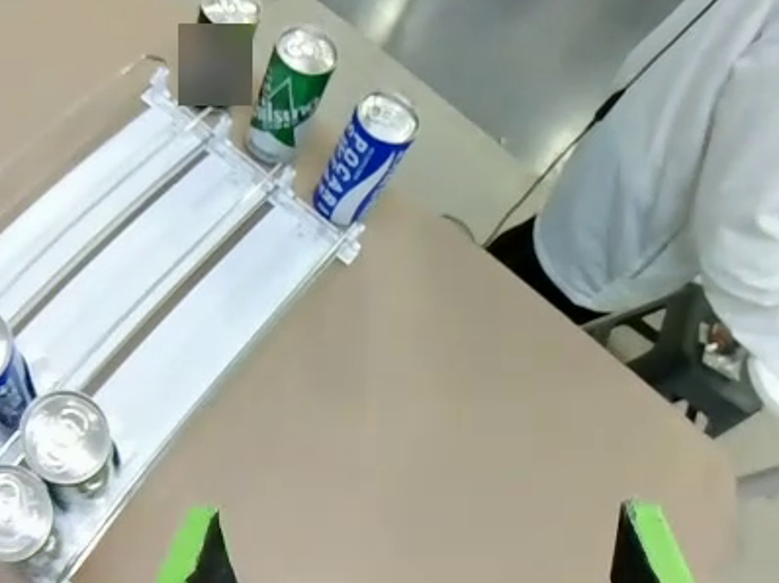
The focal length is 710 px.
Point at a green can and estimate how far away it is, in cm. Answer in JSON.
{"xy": [306, 57], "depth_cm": 52.3}
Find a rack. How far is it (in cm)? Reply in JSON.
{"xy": [136, 249], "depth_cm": 53.6}
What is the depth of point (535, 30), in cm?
231.3
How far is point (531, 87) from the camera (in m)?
2.17
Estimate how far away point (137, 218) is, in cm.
54.6
